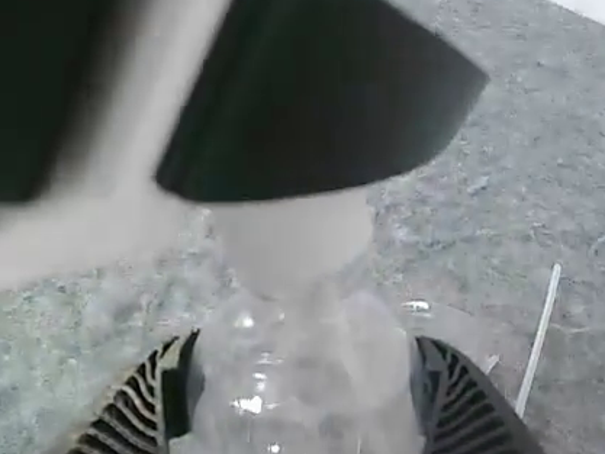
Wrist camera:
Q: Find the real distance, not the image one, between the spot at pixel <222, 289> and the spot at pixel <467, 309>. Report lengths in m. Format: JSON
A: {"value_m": 0.103}
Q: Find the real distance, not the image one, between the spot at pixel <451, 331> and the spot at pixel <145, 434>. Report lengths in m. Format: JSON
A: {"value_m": 0.187}
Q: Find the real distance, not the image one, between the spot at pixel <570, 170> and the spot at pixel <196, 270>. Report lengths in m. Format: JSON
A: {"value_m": 0.195}
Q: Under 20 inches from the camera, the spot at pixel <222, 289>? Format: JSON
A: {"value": true}
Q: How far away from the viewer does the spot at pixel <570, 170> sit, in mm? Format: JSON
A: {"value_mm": 329}
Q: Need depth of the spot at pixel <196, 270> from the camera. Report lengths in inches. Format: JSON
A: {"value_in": 10.9}
